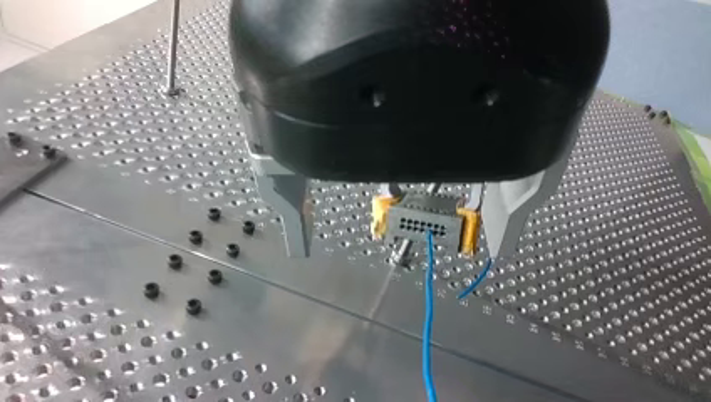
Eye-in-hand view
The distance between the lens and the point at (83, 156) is 43 centimetres.
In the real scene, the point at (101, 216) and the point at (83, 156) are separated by 8 centimetres, point to point.
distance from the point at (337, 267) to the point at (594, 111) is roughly 62 centimetres
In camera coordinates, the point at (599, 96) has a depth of 89 centimetres.
